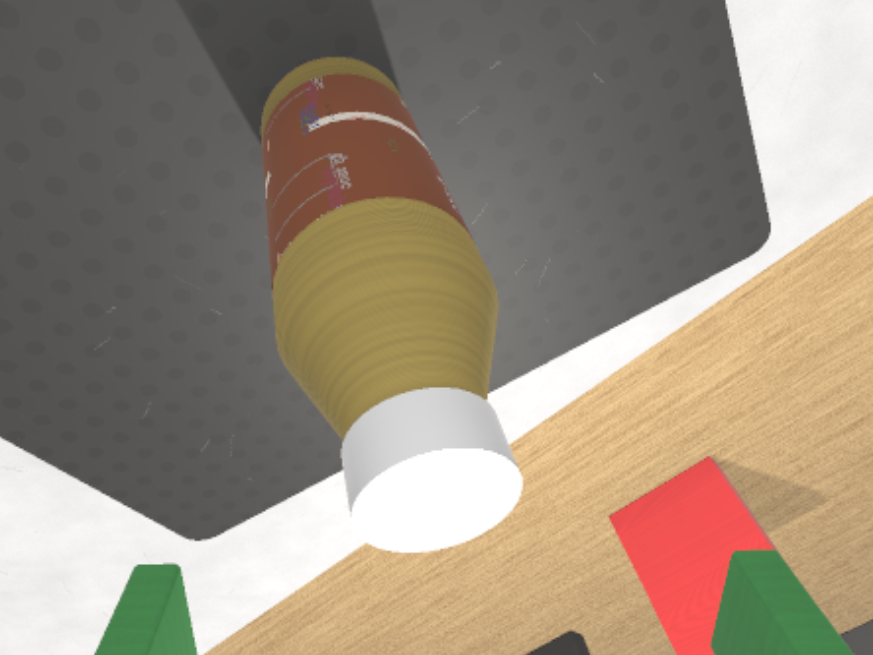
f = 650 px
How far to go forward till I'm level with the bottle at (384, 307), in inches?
1.0 inches

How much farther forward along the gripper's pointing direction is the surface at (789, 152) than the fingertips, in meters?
0.183 meters

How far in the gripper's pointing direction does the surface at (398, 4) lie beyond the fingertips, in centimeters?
13.4 centimeters

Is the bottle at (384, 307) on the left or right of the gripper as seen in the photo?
left

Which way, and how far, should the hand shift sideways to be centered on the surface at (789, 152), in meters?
right 0.155 meters

